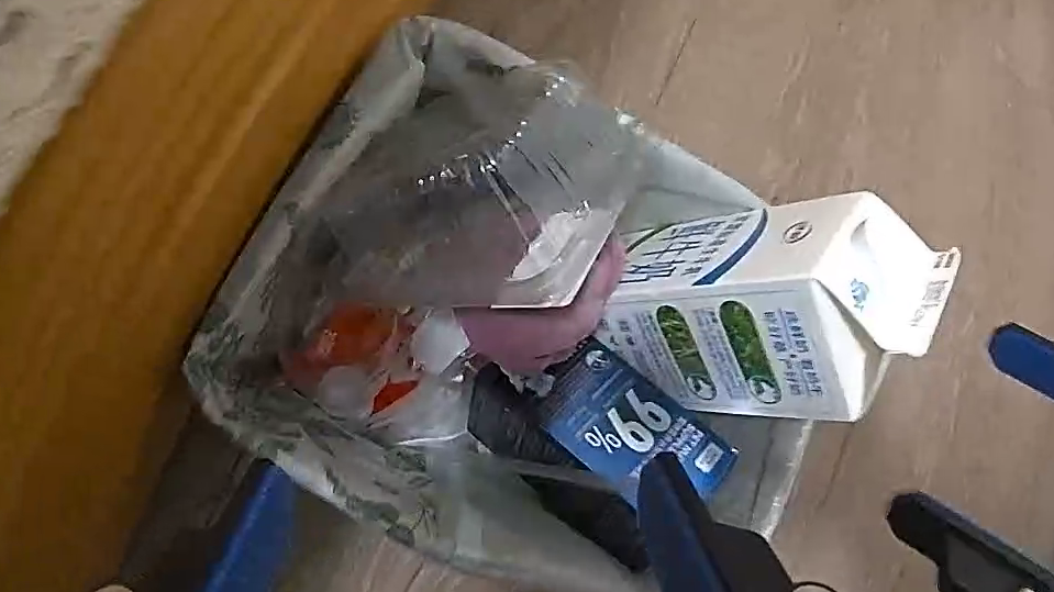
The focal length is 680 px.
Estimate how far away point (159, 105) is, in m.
0.133
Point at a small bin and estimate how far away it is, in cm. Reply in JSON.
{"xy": [350, 475], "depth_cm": 29.2}
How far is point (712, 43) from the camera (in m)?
0.530
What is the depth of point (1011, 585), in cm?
10.9
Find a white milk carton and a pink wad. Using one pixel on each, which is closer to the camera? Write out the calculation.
White milk carton: pixel (778, 310), depth ≈ 23.4 cm
Pink wad: pixel (569, 321), depth ≈ 28.9 cm
Compare the depths: 23.4 < 28.9
Closer: white milk carton
